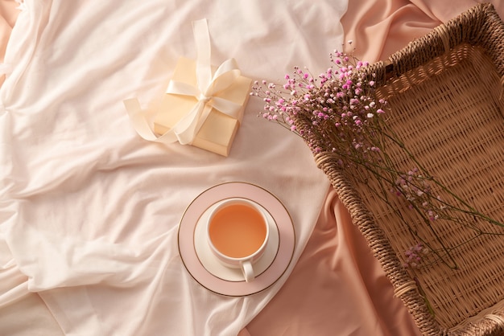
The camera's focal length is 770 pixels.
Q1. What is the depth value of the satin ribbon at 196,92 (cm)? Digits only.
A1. 101

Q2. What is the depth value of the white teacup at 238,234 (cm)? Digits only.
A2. 95

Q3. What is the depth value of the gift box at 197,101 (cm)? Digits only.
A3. 101

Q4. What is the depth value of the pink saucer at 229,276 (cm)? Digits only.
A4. 96

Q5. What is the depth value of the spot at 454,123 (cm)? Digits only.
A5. 99

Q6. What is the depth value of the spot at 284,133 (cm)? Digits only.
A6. 104

